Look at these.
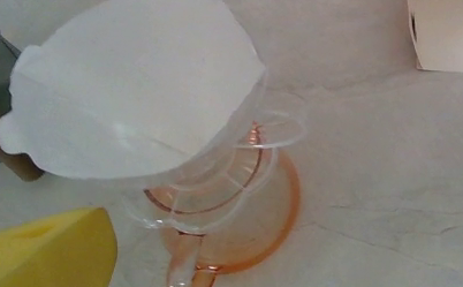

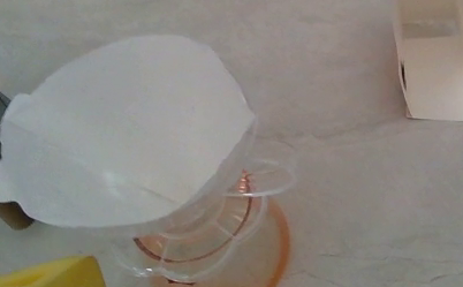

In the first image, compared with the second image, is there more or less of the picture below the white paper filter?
More

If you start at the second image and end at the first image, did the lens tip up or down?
Down

